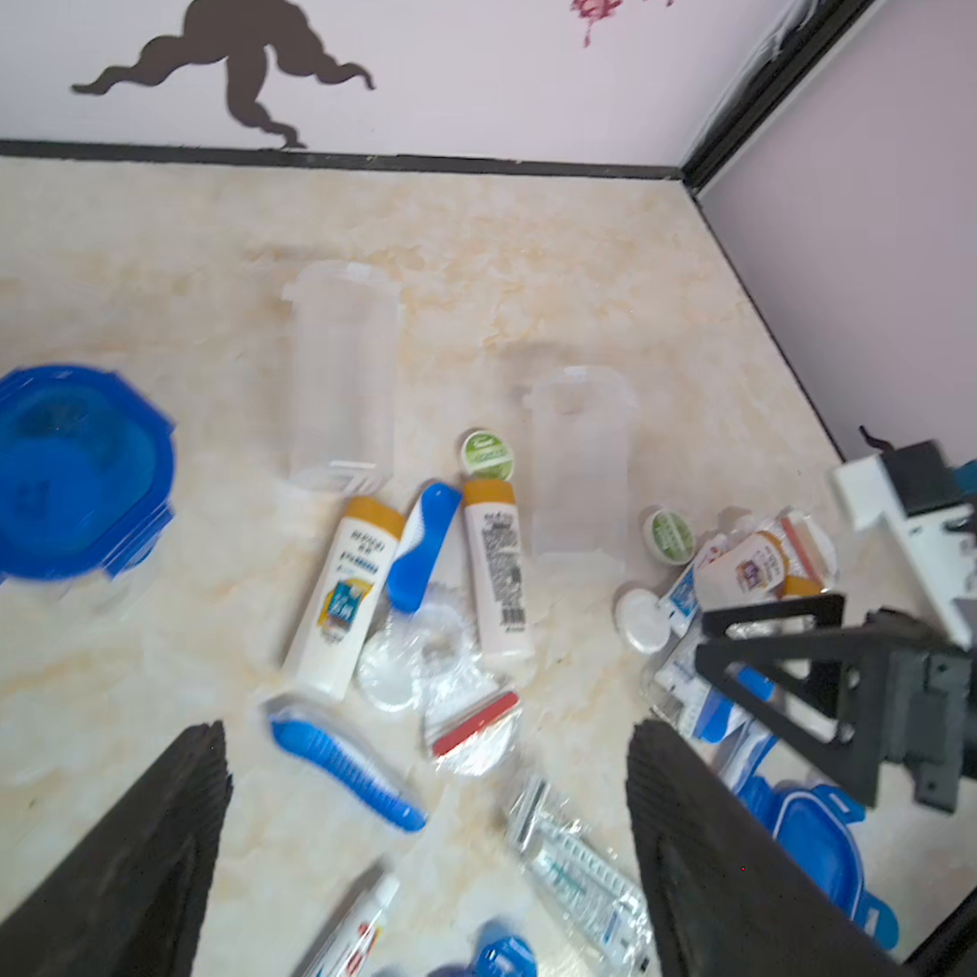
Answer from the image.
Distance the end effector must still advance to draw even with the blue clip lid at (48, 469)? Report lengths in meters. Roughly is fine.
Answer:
about 0.14 meters
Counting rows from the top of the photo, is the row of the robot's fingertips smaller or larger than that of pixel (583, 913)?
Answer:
smaller
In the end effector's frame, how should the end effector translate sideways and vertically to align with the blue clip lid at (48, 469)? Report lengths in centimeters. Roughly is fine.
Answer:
left by 15 centimeters; down by 3 centimeters
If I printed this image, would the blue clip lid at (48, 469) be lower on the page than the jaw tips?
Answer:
no
